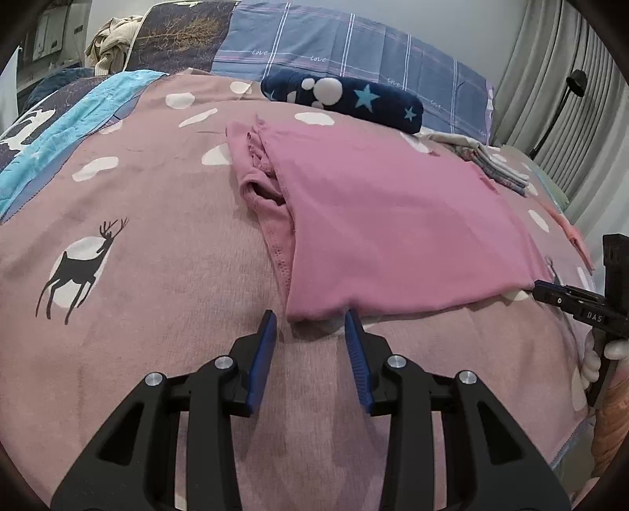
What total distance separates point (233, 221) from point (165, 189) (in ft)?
0.276

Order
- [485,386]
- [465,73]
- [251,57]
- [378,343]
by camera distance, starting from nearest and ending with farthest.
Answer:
[485,386] < [378,343] < [251,57] < [465,73]

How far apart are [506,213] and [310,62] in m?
0.927

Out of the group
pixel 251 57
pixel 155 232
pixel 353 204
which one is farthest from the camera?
pixel 251 57

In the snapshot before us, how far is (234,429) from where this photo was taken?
0.083 meters

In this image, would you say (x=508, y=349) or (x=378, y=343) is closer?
(x=378, y=343)

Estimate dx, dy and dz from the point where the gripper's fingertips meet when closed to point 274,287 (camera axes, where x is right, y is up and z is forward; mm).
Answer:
(-21, 17, 6)

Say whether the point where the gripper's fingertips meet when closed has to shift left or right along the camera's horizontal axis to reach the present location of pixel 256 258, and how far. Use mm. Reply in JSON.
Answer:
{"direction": "left", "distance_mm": 33}

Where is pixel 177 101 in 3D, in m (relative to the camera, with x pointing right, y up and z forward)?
(-0.299, 0.343, 0.396)

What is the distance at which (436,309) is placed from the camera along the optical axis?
145mm

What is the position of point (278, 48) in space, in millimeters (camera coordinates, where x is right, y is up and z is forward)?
(-139, 868, 731)

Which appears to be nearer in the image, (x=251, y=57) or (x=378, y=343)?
(x=378, y=343)

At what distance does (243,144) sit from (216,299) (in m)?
0.172

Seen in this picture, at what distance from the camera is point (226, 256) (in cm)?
14.4

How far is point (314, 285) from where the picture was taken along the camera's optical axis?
0.433 feet

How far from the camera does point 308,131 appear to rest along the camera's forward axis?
294mm

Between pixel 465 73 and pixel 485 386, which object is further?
pixel 465 73

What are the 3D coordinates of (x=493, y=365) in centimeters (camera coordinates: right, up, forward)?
(12.7, -7.6, 12.1)

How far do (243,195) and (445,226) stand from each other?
0.184 metres

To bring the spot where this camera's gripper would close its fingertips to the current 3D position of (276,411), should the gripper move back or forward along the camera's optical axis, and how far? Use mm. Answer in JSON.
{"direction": "back", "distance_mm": 38}

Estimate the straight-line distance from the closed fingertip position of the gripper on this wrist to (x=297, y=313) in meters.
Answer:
0.012

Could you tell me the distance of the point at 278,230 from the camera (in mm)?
156

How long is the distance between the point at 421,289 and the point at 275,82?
509 millimetres

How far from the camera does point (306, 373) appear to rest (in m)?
0.107

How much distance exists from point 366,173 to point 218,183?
0.141 meters

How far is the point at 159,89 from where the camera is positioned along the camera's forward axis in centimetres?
38.7

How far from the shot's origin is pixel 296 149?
0.733ft
